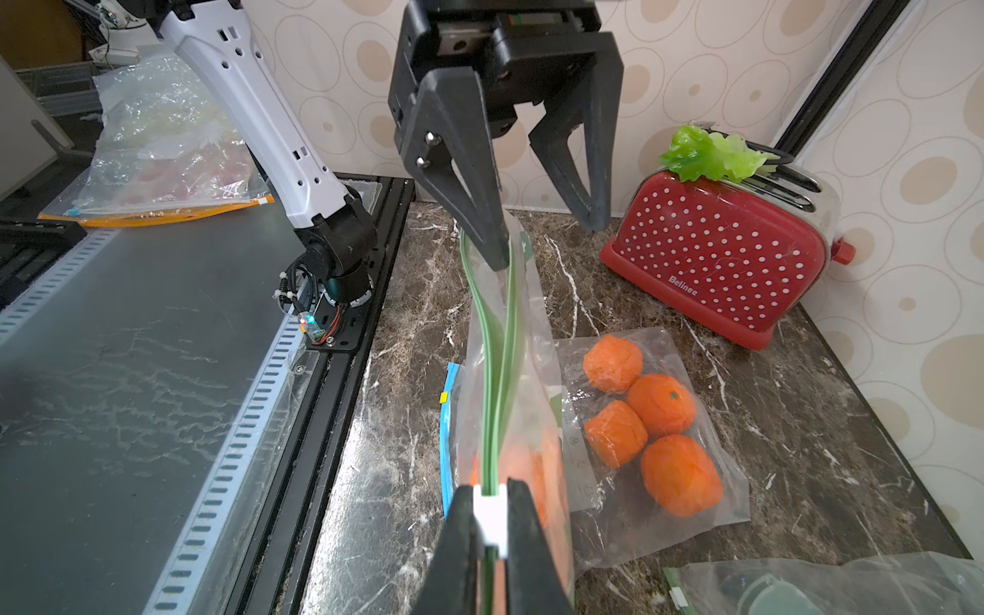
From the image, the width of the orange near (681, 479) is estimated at 7.1cm.
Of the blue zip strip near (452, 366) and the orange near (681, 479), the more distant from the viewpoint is the blue zip strip.
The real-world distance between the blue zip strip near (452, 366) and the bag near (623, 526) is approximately 26.3cm.
